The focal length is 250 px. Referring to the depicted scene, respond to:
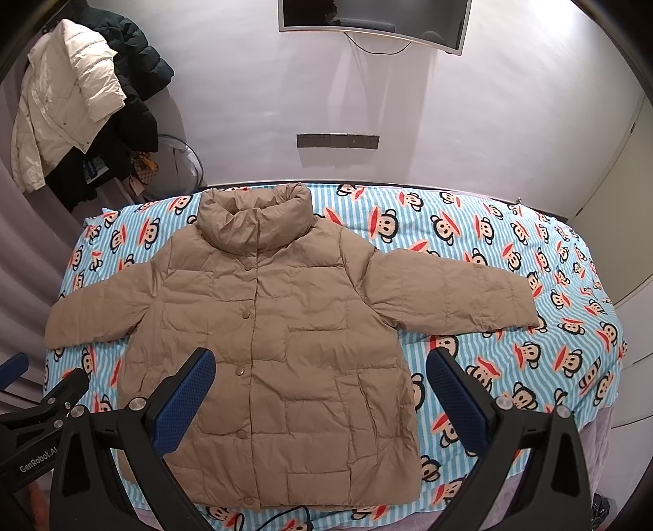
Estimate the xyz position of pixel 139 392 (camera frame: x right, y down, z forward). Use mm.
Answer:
(-329, 208, 329)

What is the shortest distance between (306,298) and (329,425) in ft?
0.731

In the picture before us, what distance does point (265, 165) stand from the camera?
1.295 metres

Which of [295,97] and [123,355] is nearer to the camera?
[123,355]

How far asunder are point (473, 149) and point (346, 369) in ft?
4.664

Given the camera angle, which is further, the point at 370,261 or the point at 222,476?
the point at 370,261

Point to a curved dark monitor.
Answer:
[371,21]

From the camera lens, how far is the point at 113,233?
0.515m

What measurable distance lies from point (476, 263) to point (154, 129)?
1188 millimetres

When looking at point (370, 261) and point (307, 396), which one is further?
point (370, 261)

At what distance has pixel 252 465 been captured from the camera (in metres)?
0.291

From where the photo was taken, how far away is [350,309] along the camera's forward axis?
1.416ft

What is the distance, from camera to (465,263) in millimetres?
492

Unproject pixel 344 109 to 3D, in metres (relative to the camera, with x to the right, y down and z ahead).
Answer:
(0.113, -0.804, 1.001)

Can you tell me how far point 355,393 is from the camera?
365 mm

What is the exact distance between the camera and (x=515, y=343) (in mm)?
402

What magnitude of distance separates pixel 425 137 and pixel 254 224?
3.723ft

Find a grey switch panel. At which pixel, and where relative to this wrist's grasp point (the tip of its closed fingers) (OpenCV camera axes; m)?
(338, 141), offset (0.089, -0.745, 1.046)

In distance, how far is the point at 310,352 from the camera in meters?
0.393
